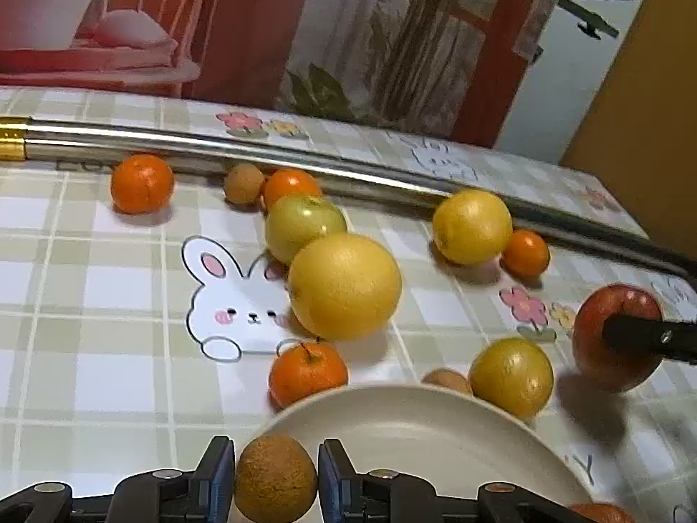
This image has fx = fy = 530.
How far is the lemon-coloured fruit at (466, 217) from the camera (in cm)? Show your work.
True size ≈ 5.3 cm
Edges: (453, 194), (490, 261)
Size in the image = √((490 − 453)² + (261 − 194)²) = 77 px
Depth = focal length × true size / size in the image = 530 × 5.3 / 77 = 36.5 cm
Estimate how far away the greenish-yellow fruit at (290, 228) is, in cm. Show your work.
True size ≈ 4.5 cm
Edges: (266, 244), (332, 202)
Size in the image = √((332 − 266)² + (244 − 202)²) = 78 px
Depth = focal length × true size / size in the image = 530 × 4.5 / 78 = 30.6 cm
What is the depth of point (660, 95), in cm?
53.1
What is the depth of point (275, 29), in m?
0.614
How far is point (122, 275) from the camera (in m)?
0.280
